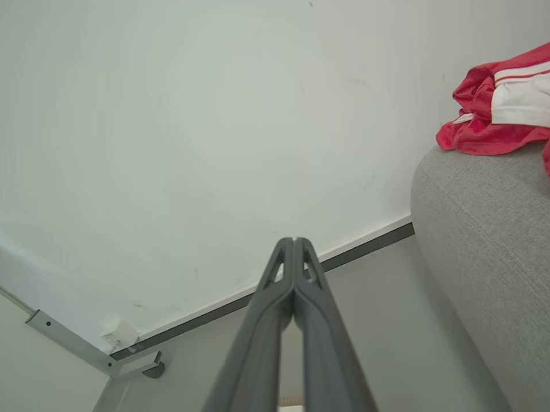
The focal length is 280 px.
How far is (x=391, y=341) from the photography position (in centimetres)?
54.4

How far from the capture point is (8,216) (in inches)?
31.50

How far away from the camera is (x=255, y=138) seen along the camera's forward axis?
0.650m

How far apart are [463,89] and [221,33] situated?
43.8 cm

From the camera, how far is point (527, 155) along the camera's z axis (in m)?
0.259

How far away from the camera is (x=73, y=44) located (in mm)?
587

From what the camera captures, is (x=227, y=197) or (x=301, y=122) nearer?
(x=301, y=122)

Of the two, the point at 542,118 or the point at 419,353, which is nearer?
the point at 542,118

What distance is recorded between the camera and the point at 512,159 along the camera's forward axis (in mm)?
271

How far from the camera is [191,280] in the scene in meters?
0.867

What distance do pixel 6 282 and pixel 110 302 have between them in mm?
339

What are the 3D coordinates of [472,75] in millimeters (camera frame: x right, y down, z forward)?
(250, -166, 342)

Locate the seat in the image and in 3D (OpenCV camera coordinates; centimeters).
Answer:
(534, 275), at (20.3, 5.4, 19.5)

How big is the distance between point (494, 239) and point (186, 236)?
0.711 metres

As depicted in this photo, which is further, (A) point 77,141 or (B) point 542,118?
(A) point 77,141

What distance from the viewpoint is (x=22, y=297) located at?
0.949m

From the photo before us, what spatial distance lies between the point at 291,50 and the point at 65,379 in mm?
1018

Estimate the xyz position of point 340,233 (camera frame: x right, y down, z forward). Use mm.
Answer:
(177, 74, 754)
